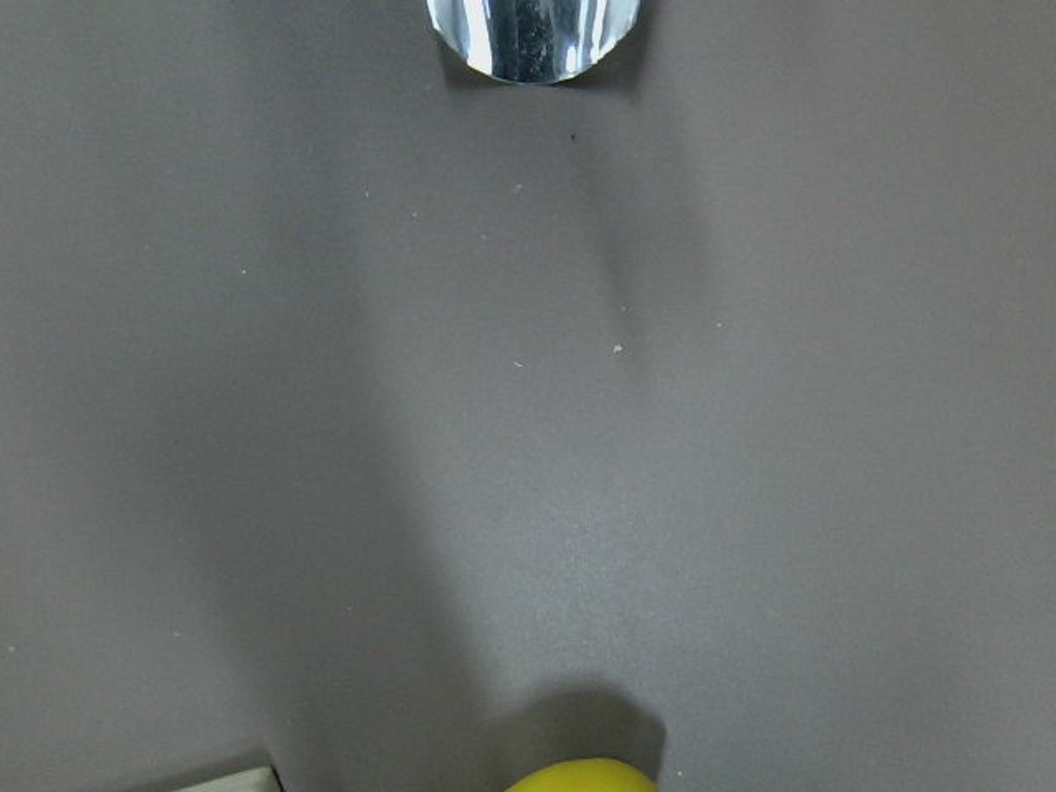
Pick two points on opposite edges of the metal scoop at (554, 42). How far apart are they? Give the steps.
True size ≈ 5.9 cm
Opposite edges: (446, 42), (617, 42)
Size in pixels = 617 - 446 = 171 px
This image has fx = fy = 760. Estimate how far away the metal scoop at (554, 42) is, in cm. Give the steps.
Distance from the camera = focal length × true size / size in pixels = 760 × 5.9 / 171 = 26.2 cm
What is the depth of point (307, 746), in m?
0.316
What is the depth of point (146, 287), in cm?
28.9
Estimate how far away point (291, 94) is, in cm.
28.0
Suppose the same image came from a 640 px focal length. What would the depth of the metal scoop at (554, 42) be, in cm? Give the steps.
Distance from the camera = focal length × true size / size in pixels = 640 × 5.9 / 171 = 22.1 cm
